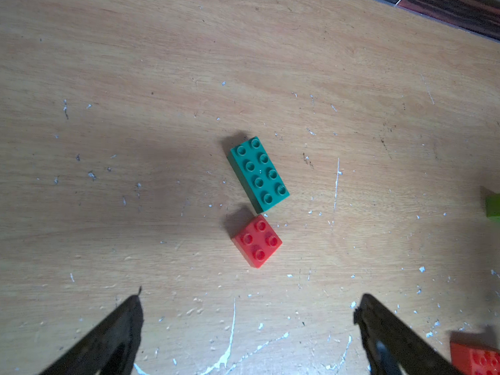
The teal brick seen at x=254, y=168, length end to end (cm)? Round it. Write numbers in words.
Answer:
Six centimetres
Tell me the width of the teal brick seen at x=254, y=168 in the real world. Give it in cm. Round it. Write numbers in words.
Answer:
Four centimetres
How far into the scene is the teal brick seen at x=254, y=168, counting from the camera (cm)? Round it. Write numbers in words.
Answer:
Twenty-one centimetres
